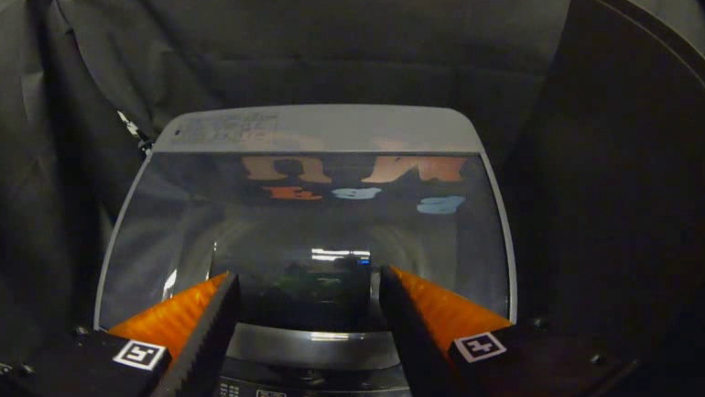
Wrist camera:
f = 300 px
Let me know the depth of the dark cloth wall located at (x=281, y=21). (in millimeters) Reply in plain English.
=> The dark cloth wall located at (x=281, y=21) has a depth from the camera of 443 mm.
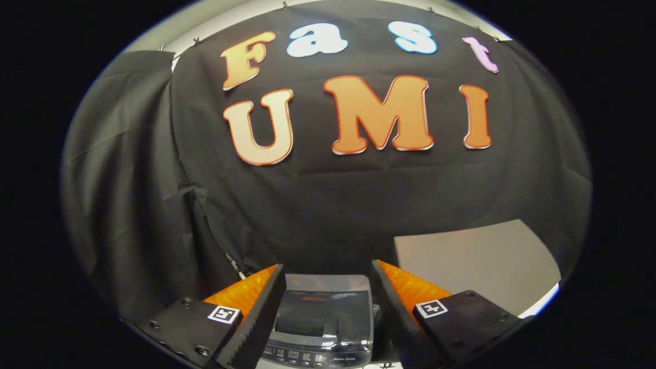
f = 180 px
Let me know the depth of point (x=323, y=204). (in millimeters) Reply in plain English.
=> Point (x=323, y=204) has a depth from the camera of 700 mm.
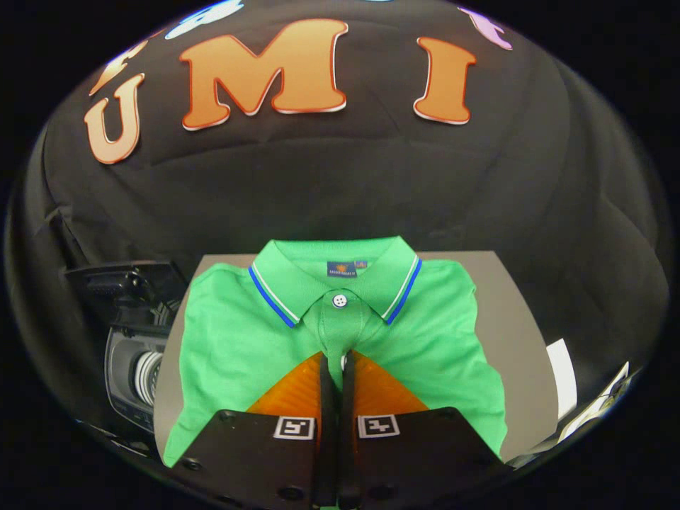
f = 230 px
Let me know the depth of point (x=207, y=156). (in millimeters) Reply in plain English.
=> Point (x=207, y=156) has a depth from the camera of 426 mm.
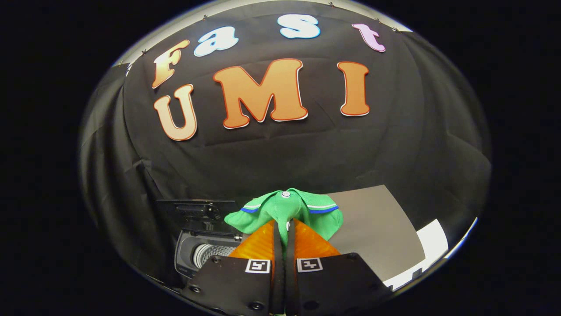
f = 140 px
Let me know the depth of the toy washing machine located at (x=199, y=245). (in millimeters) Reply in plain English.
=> The toy washing machine located at (x=199, y=245) has a depth from the camera of 469 mm.
